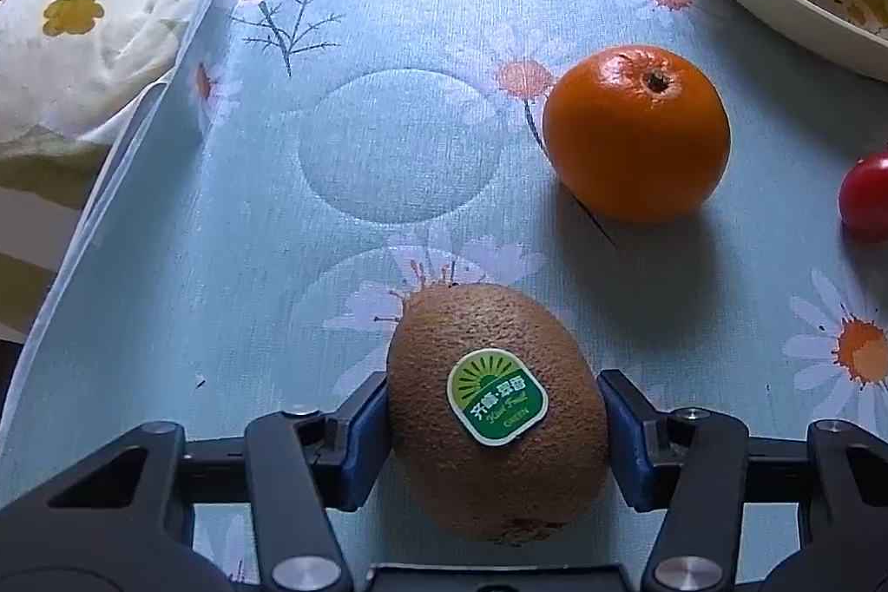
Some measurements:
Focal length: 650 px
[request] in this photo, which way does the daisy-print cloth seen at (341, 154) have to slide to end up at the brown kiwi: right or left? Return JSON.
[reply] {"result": "right"}
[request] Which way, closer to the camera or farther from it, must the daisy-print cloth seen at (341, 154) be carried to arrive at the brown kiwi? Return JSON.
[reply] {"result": "closer"}
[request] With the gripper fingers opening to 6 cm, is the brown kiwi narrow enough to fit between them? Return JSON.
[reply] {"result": true}
